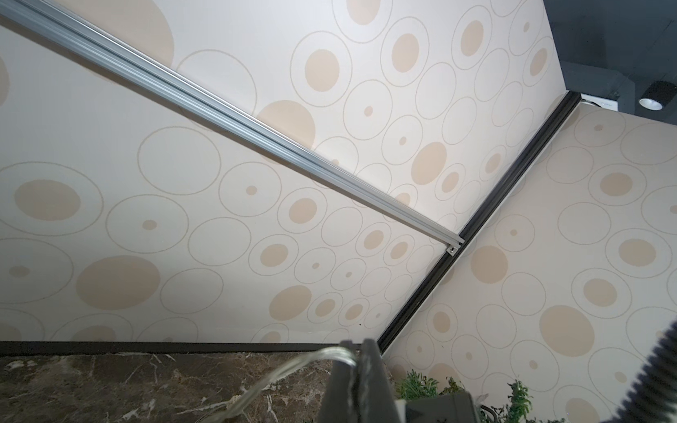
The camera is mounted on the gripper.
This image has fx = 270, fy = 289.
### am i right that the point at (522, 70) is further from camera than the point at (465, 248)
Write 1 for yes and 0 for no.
0

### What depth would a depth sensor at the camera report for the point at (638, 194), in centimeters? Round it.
59 centimetres

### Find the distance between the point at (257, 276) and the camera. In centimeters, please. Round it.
60 centimetres

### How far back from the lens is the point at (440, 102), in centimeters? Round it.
56 centimetres

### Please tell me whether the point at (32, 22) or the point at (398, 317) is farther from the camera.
the point at (398, 317)

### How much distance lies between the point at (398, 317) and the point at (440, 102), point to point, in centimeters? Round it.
67 centimetres

